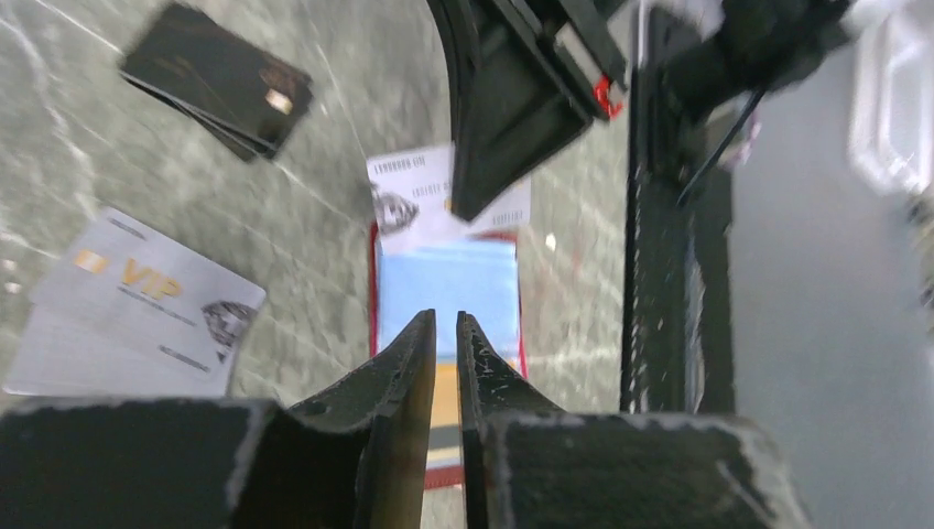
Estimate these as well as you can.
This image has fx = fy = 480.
Would a straight-line move of 9 cm from the gripper's fingertips be too short to reach the gold VIP card at column 131, row 285? Reply YES or NO.
YES
Where the pale silver card at column 410, row 175 is the reference, is the gold VIP card at column 131, row 285 right or left of it in the photo?
left
Looking at the picture, is the pale silver card at column 410, row 175 down or up from the gold VIP card at column 131, row 285? Just say which.
up
